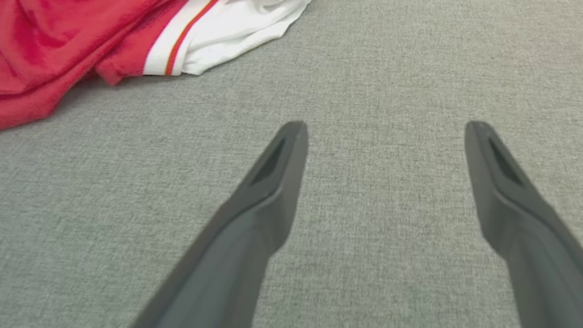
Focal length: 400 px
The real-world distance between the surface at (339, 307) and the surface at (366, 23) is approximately 19.0 centimetres.
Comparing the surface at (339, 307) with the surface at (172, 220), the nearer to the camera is the surface at (339, 307).
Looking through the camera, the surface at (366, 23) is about 26.5 centimetres away.
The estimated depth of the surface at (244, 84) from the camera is 24.1 centimetres.
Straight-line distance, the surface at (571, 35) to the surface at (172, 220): 26.7 centimetres.
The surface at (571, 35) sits 23.0 centimetres from the camera.
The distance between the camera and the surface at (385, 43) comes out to 24.7 centimetres.
